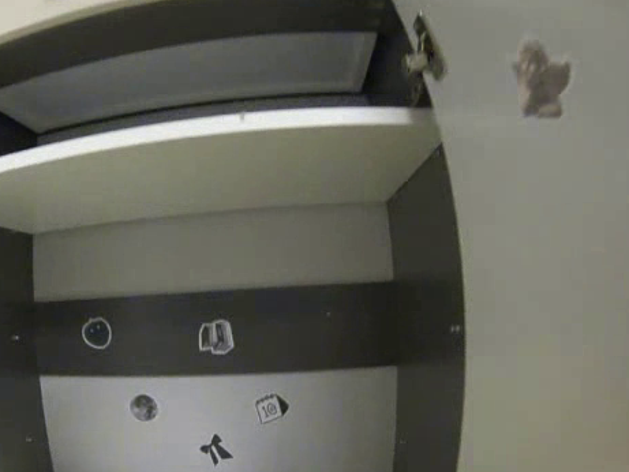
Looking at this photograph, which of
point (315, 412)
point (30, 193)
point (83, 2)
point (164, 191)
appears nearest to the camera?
point (83, 2)

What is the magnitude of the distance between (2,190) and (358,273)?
432 mm

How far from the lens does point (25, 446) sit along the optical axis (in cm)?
42.1

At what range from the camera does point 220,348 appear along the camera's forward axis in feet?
1.756

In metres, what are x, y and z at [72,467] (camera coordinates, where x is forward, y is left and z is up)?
(0.477, 0.341, -0.377)

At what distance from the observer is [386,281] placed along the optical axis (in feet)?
1.855

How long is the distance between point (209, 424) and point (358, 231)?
1.155 ft

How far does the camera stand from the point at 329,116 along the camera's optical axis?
1.024 ft

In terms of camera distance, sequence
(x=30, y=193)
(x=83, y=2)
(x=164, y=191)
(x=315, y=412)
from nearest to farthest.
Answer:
(x=83, y=2) → (x=30, y=193) → (x=164, y=191) → (x=315, y=412)

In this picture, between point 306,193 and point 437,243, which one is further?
point 306,193

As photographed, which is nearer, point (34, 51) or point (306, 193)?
point (34, 51)

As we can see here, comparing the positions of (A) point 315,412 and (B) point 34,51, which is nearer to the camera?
(B) point 34,51

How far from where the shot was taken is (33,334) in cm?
50.8

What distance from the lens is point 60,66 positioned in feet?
1.227

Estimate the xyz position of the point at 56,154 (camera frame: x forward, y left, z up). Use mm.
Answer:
(298, 197, 82)

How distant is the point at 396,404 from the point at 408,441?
0.256 ft

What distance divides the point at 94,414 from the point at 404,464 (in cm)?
42.5

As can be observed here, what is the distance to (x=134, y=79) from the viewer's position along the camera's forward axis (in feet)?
1.509

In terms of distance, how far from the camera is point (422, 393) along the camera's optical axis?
40.9 cm

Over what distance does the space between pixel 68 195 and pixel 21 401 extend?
328 millimetres

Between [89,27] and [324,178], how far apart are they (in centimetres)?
28.5

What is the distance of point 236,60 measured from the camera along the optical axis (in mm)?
458

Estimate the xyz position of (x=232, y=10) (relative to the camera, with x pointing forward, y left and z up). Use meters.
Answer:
(0.349, 0.059, 0.239)
